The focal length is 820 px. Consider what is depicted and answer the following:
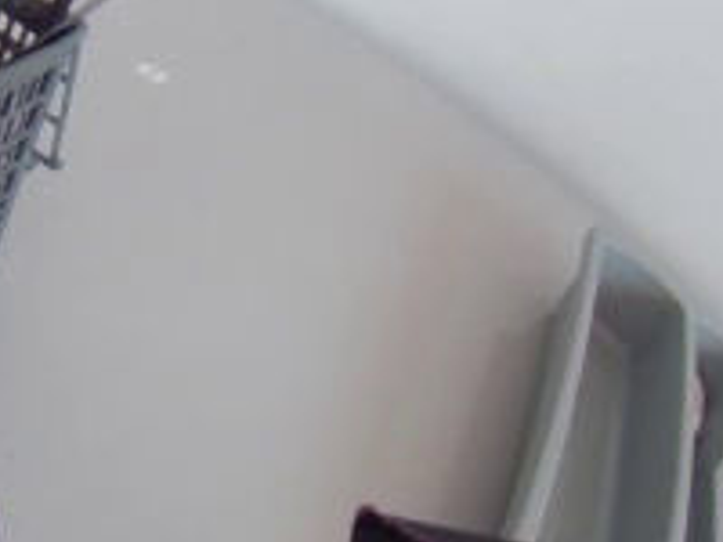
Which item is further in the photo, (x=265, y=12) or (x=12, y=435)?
(x=265, y=12)

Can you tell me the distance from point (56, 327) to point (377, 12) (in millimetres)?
494

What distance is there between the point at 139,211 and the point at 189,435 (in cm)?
13.0

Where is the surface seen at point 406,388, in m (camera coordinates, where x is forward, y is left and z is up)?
(0.403, -0.023, -0.057)

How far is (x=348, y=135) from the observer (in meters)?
0.56

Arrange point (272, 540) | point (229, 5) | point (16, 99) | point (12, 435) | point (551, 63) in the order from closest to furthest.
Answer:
1. point (16, 99)
2. point (12, 435)
3. point (272, 540)
4. point (229, 5)
5. point (551, 63)

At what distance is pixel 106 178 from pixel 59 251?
0.06m

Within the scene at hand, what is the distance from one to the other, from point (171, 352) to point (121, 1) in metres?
0.31

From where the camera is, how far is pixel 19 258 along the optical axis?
327 millimetres

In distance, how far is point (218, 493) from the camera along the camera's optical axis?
30.1cm

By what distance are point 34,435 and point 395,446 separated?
16.6cm

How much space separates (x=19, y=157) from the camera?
27.2cm

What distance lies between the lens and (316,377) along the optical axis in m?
0.38

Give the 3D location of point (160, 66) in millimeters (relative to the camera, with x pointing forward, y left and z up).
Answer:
(500, 123, 131)

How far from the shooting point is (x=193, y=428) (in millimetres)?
315

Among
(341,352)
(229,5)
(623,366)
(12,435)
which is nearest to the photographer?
(12,435)

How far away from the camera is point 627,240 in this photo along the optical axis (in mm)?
720

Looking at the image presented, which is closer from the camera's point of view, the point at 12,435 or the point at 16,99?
the point at 16,99

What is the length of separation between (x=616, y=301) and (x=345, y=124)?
0.724ft

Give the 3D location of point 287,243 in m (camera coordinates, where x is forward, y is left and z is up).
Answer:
(0.433, 0.039, 0.014)

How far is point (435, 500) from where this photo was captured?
36.0cm

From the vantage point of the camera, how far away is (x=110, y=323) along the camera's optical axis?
0.33 metres
